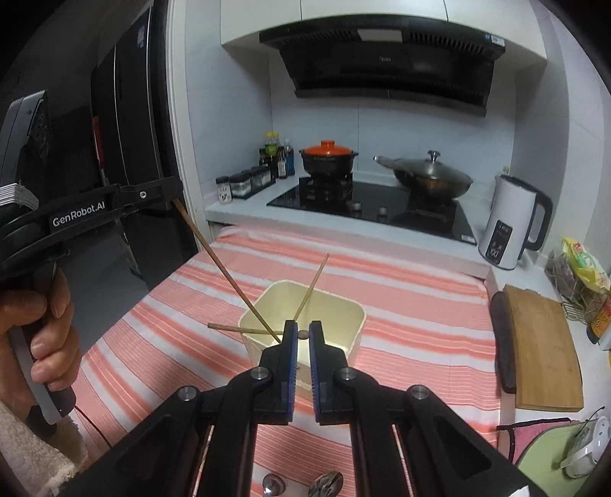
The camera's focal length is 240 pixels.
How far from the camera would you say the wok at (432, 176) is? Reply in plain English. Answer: The wok at (432, 176) lies at roughly 61.7 centimetres from the camera.
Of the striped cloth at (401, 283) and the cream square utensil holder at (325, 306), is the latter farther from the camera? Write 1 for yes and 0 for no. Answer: 0
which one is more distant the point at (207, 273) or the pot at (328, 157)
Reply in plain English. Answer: Between the pot at (328, 157) and the point at (207, 273), the one that lies farther from the camera is the pot at (328, 157).
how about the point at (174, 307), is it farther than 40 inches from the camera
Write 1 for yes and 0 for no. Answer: 0
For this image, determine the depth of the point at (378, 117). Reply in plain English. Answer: Seen from the camera, the point at (378, 117) lies at a depth of 91.1 centimetres.
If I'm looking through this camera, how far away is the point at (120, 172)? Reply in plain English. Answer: From the viewpoint of this photo, the point at (120, 172) is 101.0 centimetres away.
